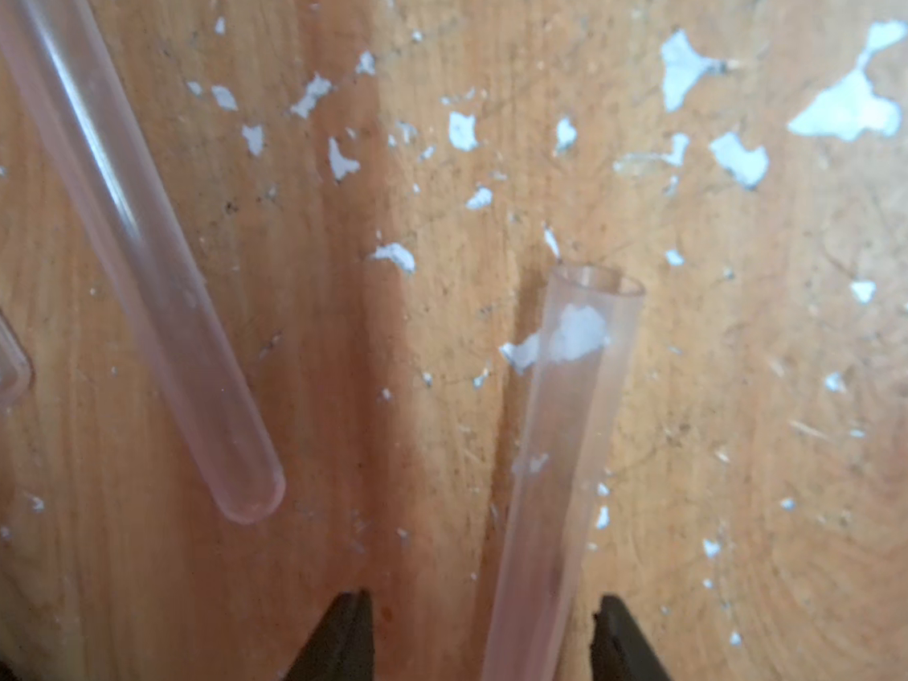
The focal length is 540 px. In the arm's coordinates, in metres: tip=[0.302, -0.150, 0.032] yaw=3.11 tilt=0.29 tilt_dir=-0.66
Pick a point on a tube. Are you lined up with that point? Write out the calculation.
Tube: pixel (548, 452)
Spot straight below the gripper: (508, 551)
Error right in the image ≈ 0.007 m
Error up in the image ≈ 0.023 m
Image right, in the arm's axes = (cos(yaw), sin(yaw)) = (cos(3.11), sin(3.11)) = (-1.000, 0.032)
Image up, in the arm's axes = (-sin(yaw), cos(yaw)) = (-0.032, -1.000)
Move = error right × image right + error up × image up = 0.007 × (-1.000, 0.032) + 0.023 × (-0.032, -1.000) = (-0.008, -0.023) m
Goal = tip + move = (0.302, -0.150) + (-0.008, -0.023) = (0.294, -0.173) m
Length of the move = √((-0.008)² + (-0.023)²) = 0.024 m
Lined up (within 0.02 m)? 0.024 ≥ 0.02, so no
